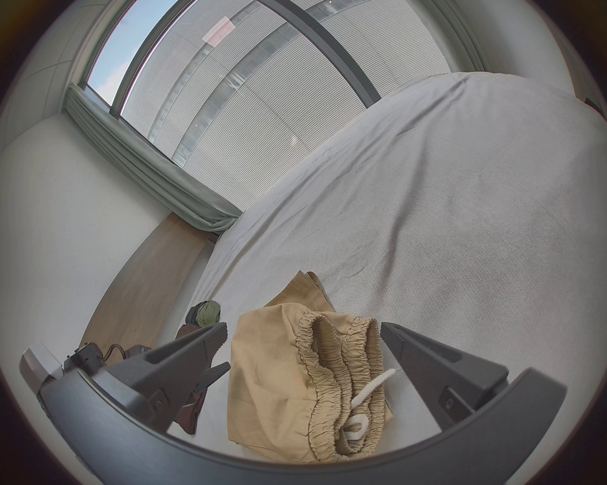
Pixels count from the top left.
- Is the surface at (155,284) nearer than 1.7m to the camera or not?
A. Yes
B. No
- A
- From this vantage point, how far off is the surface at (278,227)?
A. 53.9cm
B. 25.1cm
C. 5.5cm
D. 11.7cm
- A
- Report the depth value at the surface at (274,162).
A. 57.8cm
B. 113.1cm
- B
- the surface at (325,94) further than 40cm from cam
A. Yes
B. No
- A
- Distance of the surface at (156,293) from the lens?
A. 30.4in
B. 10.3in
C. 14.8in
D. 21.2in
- A
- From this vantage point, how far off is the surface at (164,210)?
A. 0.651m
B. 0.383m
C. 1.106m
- C
